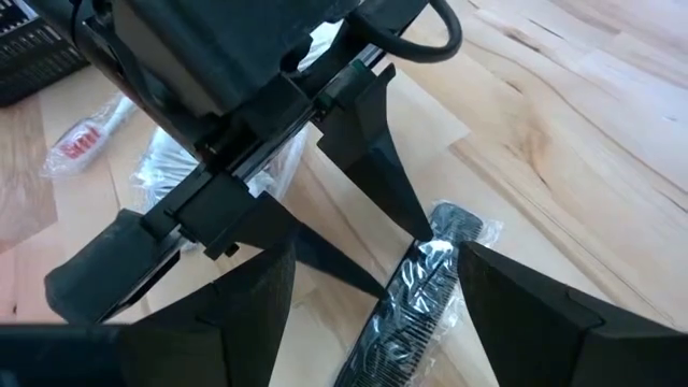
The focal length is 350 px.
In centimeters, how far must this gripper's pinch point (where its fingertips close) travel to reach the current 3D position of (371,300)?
7.8

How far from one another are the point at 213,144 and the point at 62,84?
0.304 meters

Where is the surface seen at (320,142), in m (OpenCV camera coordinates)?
(-0.012, -0.027, 0.181)

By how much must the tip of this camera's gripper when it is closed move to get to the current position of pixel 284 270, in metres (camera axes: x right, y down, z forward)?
(-0.026, 0.001, -0.017)

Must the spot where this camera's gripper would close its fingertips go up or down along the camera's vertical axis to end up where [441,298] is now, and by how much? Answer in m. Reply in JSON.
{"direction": "down", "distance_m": 0.033}

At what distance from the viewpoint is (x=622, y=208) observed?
17.9 centimetres

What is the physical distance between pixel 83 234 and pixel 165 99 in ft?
0.557

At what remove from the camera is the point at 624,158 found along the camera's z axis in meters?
0.192

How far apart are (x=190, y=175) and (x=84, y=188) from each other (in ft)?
0.621

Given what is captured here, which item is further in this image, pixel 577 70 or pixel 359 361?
pixel 577 70

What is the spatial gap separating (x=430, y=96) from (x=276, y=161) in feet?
0.372

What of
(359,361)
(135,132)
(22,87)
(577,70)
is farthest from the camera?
(22,87)

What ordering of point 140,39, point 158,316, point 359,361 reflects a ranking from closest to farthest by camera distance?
point 158,316 < point 140,39 < point 359,361

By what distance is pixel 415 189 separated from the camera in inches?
8.10

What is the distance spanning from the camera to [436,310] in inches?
6.71

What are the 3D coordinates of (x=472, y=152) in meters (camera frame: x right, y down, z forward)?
(0.078, -0.026, 0.211)

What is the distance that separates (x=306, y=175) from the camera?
0.224 m

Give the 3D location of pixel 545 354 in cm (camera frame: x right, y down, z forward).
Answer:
(3.9, 3.1, 6.6)

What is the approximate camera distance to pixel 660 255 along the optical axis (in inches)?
6.51

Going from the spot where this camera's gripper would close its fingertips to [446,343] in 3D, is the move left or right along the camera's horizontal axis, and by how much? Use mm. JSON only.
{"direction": "right", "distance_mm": 37}

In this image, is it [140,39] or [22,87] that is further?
[22,87]

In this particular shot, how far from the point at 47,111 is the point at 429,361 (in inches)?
14.48

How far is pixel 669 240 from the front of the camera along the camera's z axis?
0.551ft

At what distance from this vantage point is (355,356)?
16.7 cm

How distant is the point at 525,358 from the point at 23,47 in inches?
16.00

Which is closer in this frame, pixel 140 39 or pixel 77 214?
pixel 140 39

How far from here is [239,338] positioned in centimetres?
6.6
